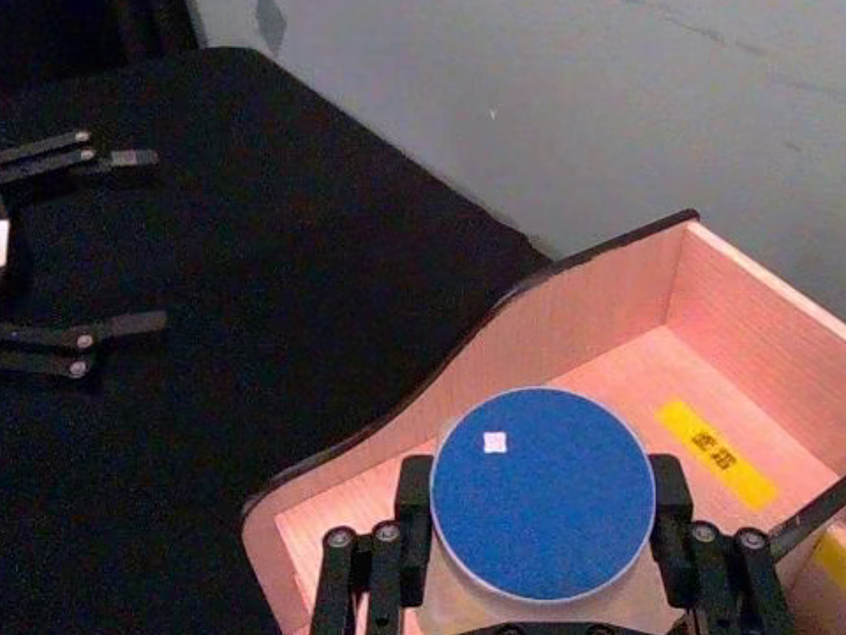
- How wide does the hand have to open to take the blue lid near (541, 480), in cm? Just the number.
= 4.5
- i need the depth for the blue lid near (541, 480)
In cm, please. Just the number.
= 14.4
